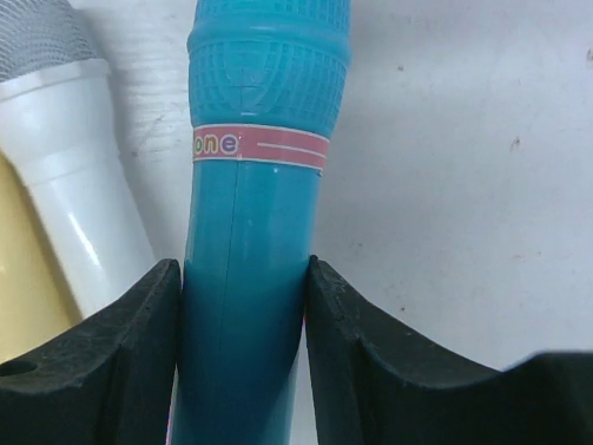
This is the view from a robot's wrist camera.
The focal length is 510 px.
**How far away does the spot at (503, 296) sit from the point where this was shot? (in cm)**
25.0

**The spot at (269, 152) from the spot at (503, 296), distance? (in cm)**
17.1

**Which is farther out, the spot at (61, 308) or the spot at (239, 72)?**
spot at (61, 308)

